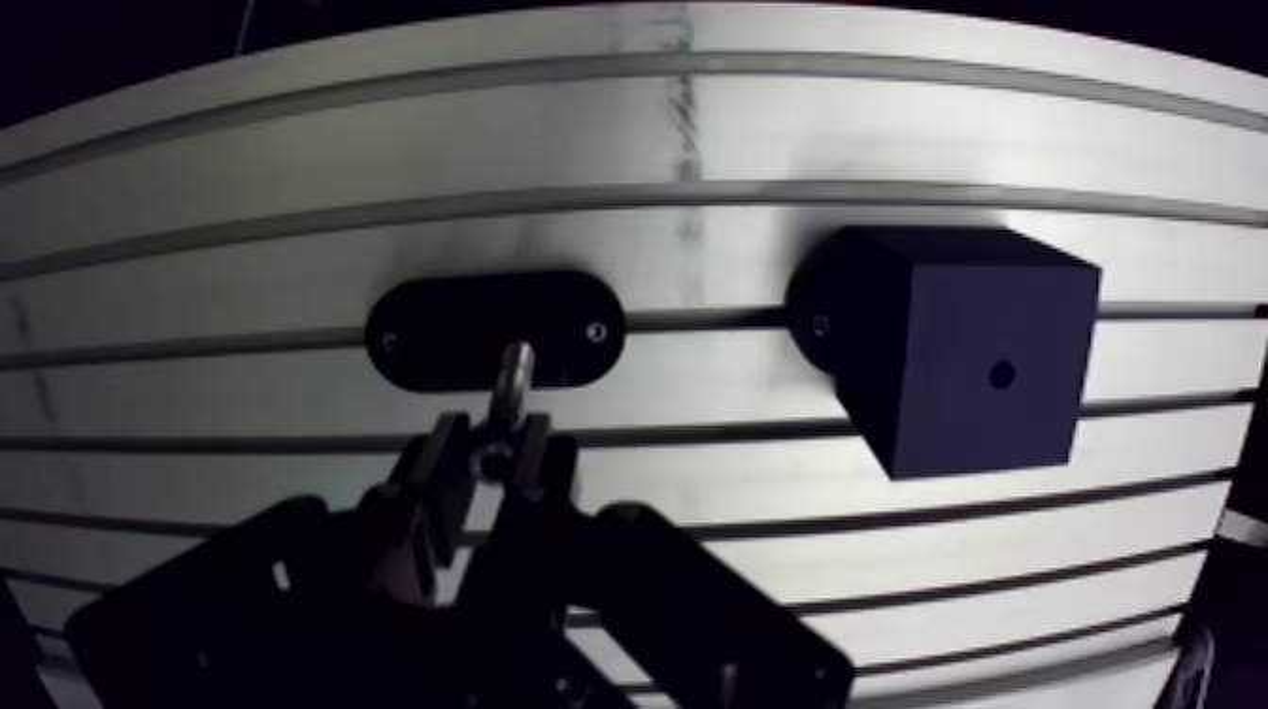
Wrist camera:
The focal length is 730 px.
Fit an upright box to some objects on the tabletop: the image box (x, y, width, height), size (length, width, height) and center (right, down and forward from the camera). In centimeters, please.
1. black box with hole: [787, 226, 313, 253], [9.7, 7.6, 7.1], [11.0, -0.8, 25.0] cm

